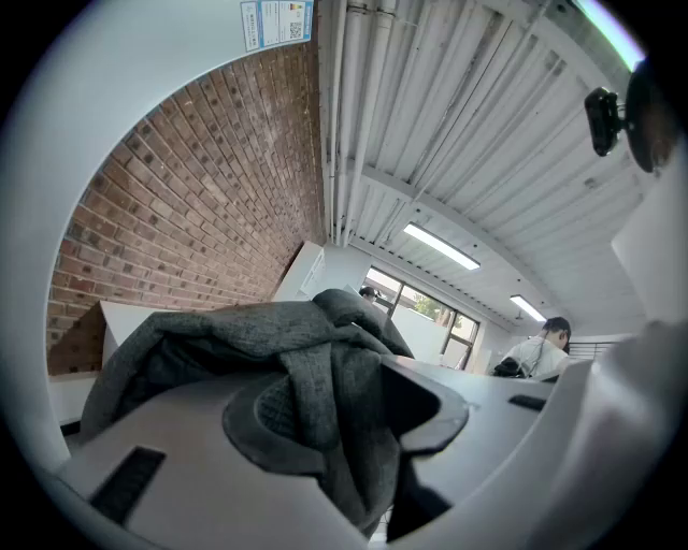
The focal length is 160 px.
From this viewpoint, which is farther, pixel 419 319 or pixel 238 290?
pixel 419 319

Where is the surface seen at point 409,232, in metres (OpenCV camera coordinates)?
(0.861, -0.564, 2.006)

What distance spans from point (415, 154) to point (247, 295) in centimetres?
226.4

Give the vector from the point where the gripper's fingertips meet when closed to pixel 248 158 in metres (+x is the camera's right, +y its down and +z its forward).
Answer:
(-0.560, -0.741, 0.641)

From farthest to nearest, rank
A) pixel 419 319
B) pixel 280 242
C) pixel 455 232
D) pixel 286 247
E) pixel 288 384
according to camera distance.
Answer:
1. pixel 419 319
2. pixel 455 232
3. pixel 286 247
4. pixel 280 242
5. pixel 288 384

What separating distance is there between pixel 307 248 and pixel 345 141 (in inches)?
54.44

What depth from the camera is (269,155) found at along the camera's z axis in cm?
88.0

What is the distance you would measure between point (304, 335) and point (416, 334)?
4198 millimetres

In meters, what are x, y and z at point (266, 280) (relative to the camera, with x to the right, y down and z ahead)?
(-0.887, 0.063, 1.766)

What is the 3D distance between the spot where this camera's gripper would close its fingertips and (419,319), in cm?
416.5

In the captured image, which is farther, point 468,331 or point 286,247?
point 468,331

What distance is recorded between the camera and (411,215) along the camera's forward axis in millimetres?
2203

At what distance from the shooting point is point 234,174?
28.73 inches

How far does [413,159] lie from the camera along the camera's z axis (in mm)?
1443

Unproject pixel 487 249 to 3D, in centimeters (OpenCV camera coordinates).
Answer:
(189.1, -33.9, 170.9)

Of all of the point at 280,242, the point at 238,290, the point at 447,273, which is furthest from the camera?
the point at 447,273

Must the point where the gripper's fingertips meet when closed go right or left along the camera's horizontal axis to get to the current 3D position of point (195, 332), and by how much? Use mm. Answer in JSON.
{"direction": "left", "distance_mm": 80}

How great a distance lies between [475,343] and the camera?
3.561 m

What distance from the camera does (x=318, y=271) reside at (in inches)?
108.93

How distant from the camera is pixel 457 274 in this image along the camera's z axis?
118.00 inches

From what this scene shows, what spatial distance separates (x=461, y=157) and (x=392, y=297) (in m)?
3.096

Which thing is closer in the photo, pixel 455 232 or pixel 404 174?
pixel 404 174

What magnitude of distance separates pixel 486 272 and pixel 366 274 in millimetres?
2402

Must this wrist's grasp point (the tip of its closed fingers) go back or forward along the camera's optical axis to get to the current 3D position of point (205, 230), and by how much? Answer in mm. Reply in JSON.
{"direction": "forward", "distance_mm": 626}

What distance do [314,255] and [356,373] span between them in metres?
2.158

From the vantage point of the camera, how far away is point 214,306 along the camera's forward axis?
106.3cm

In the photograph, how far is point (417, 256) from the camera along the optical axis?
3180 millimetres
